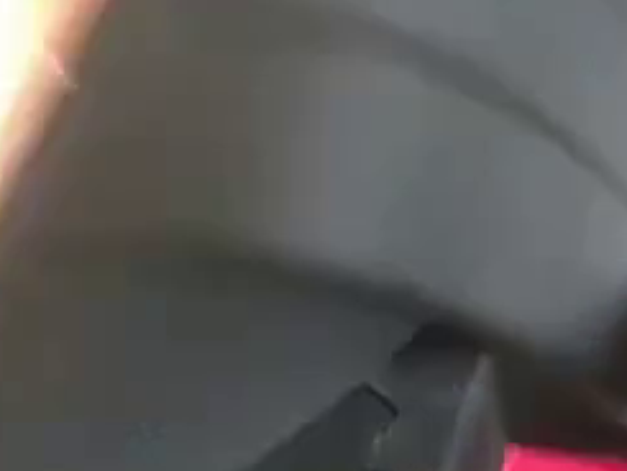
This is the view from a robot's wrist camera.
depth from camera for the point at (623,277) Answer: Around 94 millimetres
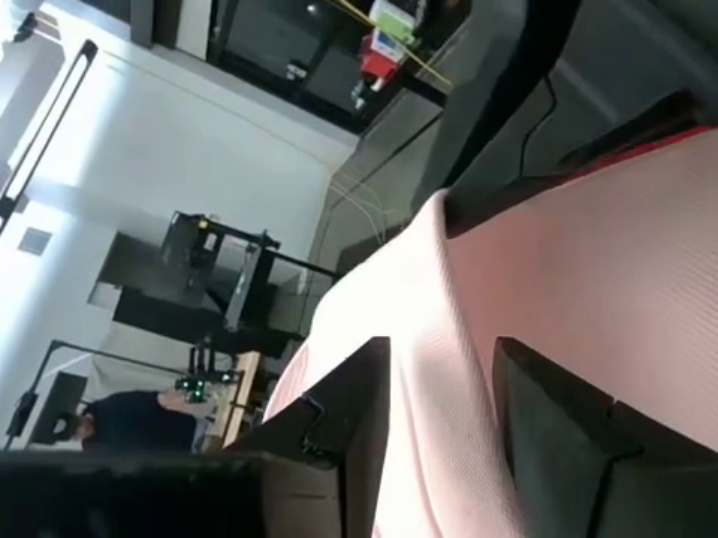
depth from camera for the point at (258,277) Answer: Around 3133 millimetres
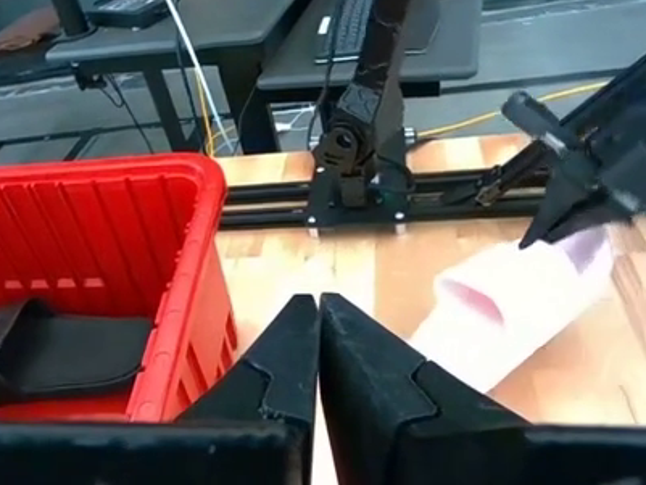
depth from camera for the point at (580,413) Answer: Around 457 millimetres
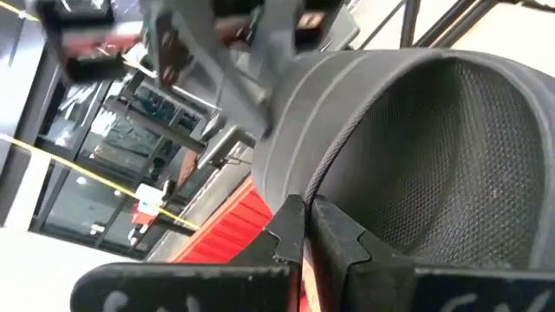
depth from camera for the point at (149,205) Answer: Around 2322 millimetres
